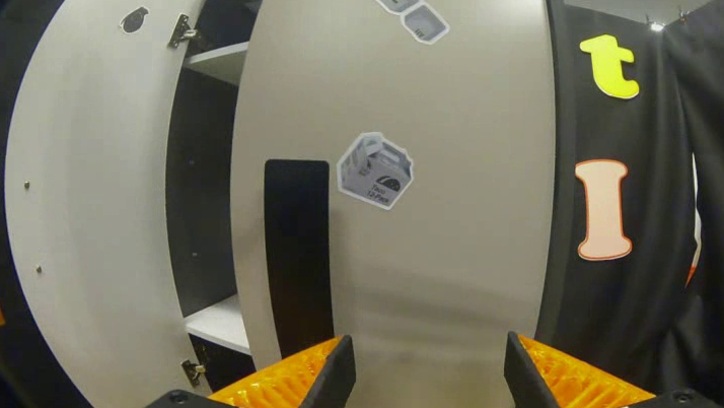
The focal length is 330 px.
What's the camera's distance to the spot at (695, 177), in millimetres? About 568 mm.
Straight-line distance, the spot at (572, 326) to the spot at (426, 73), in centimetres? Close to 88.3 cm.
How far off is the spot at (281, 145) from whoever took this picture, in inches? That's 11.5 in.
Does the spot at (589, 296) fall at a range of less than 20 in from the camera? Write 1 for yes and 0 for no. 0
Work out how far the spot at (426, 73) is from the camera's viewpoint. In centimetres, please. Somewhere near 26.1 cm.
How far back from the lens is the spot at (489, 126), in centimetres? I'd estimate 25.3 cm.
